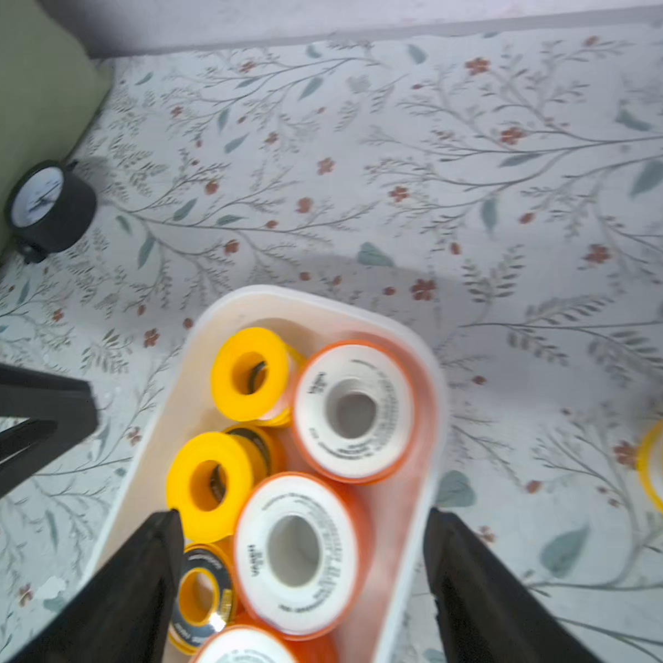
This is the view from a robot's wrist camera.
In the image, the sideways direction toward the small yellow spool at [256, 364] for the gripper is left.
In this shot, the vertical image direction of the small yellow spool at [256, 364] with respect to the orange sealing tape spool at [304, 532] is up.
